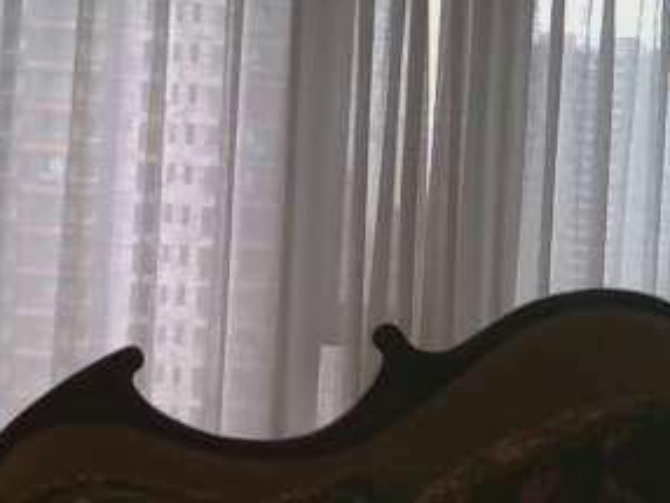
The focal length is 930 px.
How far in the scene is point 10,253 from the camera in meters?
2.35

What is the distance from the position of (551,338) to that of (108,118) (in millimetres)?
1254

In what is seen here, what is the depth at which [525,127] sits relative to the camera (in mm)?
2731

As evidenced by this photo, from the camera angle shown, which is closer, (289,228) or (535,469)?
(535,469)

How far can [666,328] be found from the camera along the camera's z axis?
2.09 m

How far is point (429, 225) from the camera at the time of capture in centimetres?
263.3

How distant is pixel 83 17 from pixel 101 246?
60.5 centimetres

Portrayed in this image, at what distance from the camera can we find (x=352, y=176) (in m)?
2.58

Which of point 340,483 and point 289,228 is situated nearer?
point 340,483

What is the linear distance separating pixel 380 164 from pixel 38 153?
0.93 metres

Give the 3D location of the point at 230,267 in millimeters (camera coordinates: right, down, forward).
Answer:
(-285, 45, 2491)

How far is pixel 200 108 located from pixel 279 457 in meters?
1.03

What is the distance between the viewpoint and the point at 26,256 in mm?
2365

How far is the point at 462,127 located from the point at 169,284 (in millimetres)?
932

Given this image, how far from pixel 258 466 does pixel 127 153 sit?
0.99 meters

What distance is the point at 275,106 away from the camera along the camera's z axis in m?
2.54

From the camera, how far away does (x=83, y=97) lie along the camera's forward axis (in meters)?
2.42

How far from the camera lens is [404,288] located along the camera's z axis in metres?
2.61

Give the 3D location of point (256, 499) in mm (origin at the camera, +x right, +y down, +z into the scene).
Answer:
(-151, 475, 1734)

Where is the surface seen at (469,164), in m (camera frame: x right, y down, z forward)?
(0.369, -0.239, 2.683)

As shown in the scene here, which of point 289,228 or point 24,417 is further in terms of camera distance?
point 289,228
